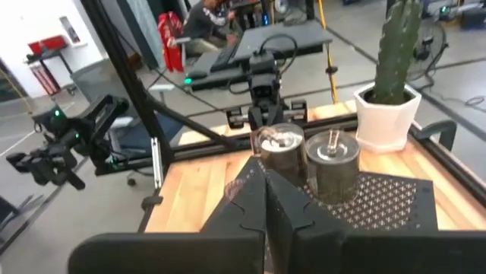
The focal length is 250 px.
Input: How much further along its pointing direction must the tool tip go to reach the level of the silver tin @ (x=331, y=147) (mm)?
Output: roughly 240 mm
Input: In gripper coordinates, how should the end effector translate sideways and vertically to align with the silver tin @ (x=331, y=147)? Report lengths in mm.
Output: right by 123 mm and down by 83 mm
